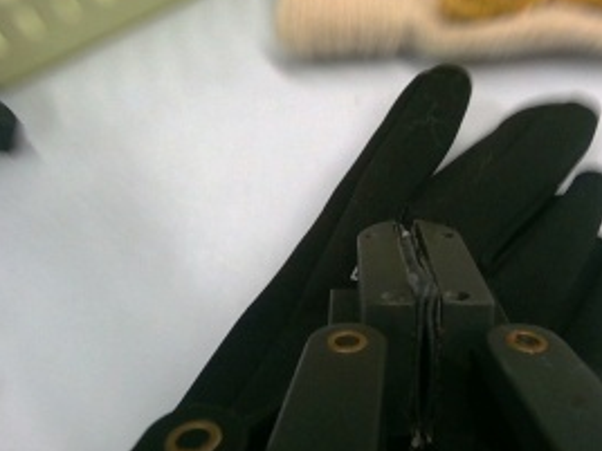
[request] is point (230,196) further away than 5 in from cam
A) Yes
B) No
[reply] A
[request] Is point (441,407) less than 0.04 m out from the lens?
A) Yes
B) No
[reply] B
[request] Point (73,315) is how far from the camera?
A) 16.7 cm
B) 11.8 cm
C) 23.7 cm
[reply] A
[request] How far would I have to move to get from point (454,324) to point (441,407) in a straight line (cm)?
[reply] 1.4 cm
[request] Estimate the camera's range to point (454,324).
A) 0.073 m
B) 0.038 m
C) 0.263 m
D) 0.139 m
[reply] A
